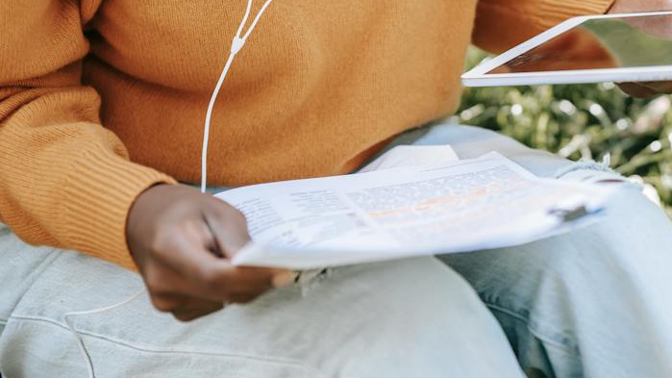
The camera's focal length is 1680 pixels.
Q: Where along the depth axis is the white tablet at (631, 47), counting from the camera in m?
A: It's about 1.27 meters away.
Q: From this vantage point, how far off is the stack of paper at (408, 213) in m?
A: The depth is 1.13 meters.
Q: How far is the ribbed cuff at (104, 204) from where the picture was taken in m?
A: 1.15 meters, roughly.
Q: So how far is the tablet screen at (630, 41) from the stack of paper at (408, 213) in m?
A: Around 0.26 meters.
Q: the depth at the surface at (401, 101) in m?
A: I'd say 1.41 meters.
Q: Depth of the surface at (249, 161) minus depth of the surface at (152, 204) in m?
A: 0.20 meters more distance.
